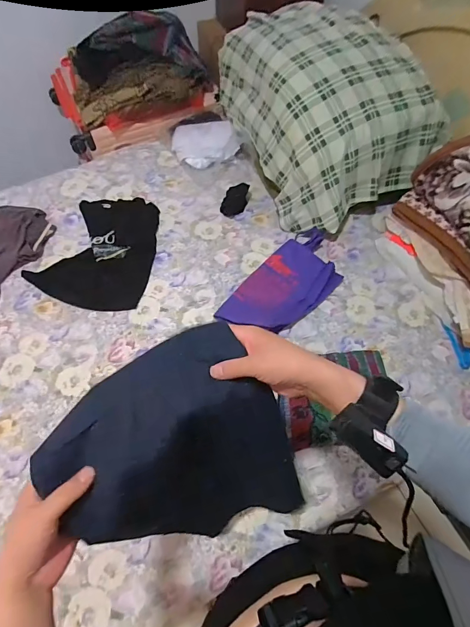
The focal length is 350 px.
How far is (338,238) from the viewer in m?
1.32

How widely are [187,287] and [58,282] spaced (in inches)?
16.63

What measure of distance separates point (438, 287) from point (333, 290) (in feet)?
1.05

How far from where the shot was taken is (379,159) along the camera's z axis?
114.4 centimetres

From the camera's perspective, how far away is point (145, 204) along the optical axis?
1311mm

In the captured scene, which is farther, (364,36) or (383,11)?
(383,11)

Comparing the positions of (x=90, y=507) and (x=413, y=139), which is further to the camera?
(x=413, y=139)

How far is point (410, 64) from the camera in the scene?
1.10 metres

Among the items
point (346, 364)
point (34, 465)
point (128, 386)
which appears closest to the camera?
point (34, 465)

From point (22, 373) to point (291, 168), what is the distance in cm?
102.3

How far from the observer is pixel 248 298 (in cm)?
114.0

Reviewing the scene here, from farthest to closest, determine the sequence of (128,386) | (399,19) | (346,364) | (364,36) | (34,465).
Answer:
1. (399,19)
2. (364,36)
3. (346,364)
4. (128,386)
5. (34,465)

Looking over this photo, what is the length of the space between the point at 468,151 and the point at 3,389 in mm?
1439

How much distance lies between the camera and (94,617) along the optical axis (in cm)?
72.3

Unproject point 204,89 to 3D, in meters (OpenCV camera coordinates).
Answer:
(-0.128, -0.949, 1.522)

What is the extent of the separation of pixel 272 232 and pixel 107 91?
2.814 feet

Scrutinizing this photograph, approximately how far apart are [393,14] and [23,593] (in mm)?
1815

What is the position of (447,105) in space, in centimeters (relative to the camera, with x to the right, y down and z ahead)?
(77.4, -75.4, 129.8)

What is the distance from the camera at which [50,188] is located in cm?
137.4

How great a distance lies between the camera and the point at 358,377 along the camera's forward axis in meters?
0.36

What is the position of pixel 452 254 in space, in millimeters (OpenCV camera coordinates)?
(637, -174, 1040)

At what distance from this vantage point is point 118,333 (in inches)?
41.78

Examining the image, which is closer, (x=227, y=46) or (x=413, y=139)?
(x=413, y=139)
